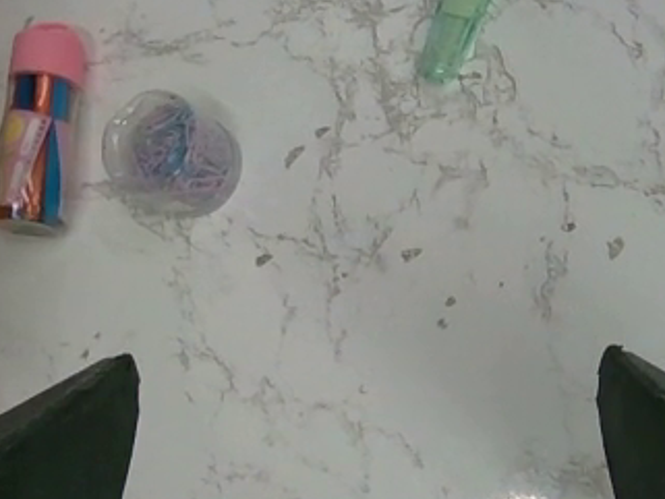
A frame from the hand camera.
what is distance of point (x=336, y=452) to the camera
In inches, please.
16.6 inches, roughly.
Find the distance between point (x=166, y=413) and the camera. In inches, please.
It's 18.2 inches away.
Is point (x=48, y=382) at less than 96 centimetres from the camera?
yes
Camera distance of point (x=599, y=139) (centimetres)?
Roughly 40.7 centimetres from the viewpoint.
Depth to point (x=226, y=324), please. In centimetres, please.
46.0 centimetres, roughly.
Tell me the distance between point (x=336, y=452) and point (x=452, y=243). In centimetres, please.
About 12.5 centimetres, straight-line.
